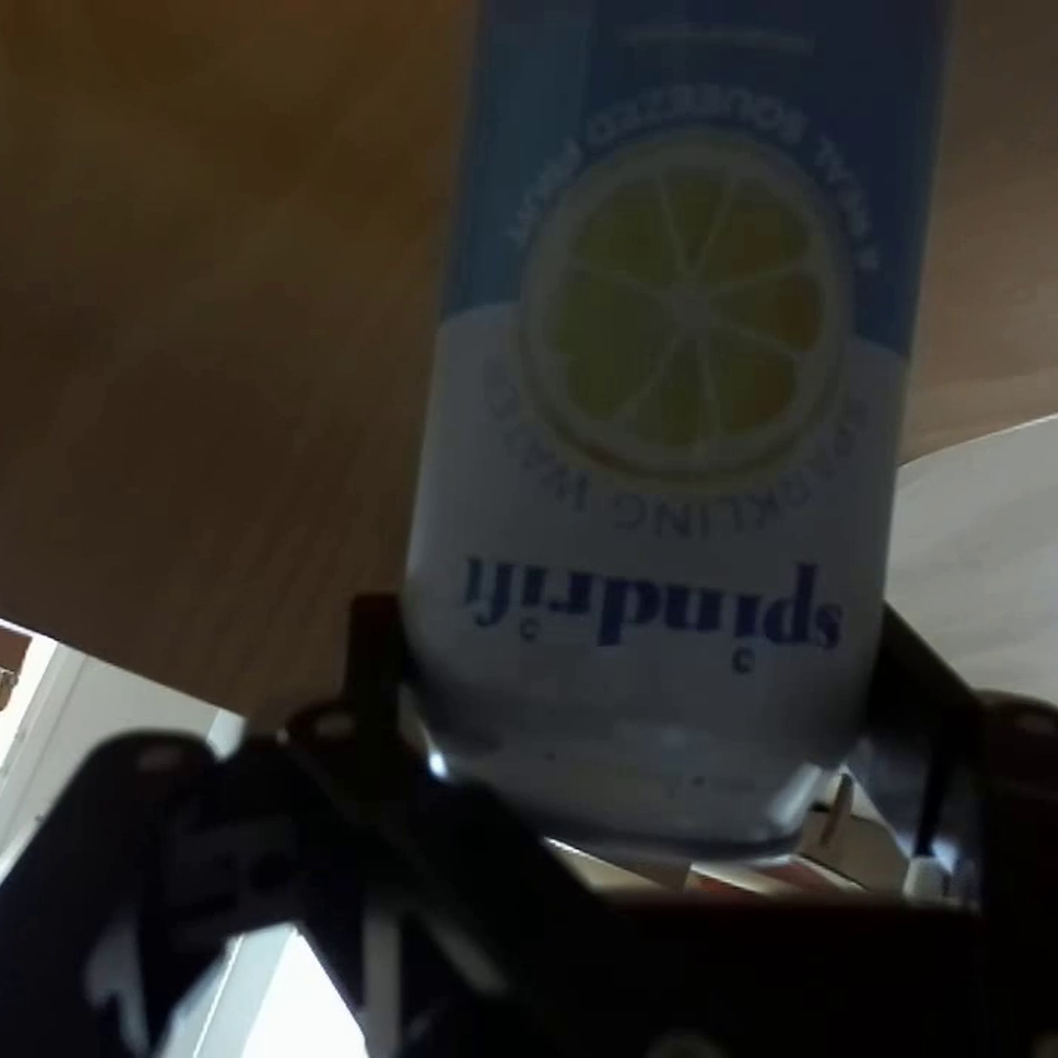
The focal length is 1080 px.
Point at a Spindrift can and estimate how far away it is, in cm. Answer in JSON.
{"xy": [660, 445], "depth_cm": 12.3}
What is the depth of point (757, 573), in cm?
12.4
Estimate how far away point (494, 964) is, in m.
0.080
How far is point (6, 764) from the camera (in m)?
4.470
